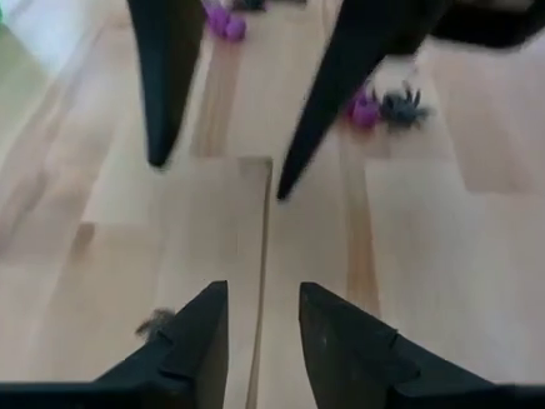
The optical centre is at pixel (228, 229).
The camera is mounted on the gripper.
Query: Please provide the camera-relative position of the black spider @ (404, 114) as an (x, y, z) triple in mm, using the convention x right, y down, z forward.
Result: [90, -59, 207]
